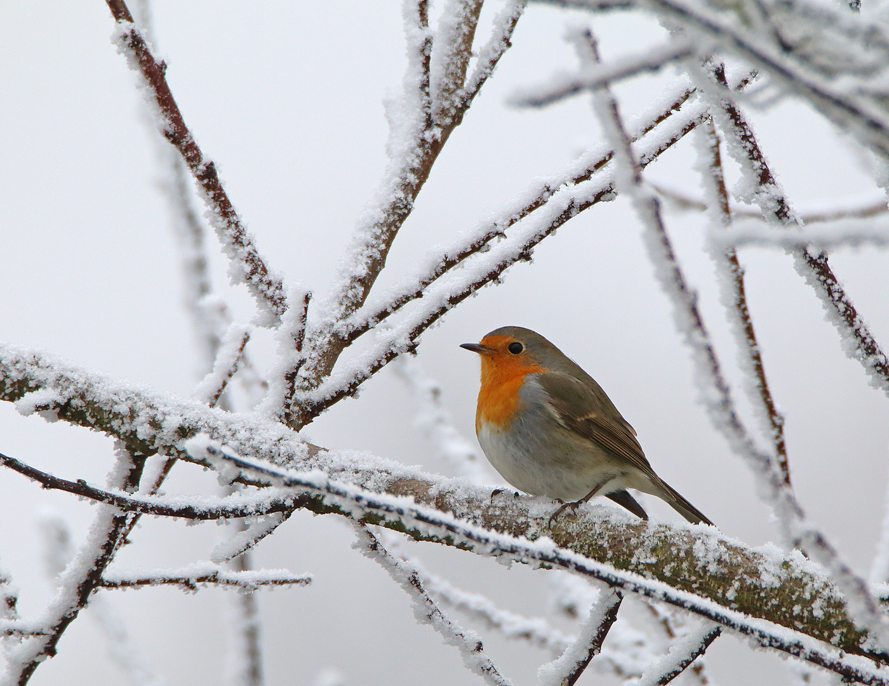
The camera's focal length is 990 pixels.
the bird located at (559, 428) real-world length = 13.3 centimeters
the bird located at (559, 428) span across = 5.6 centimeters
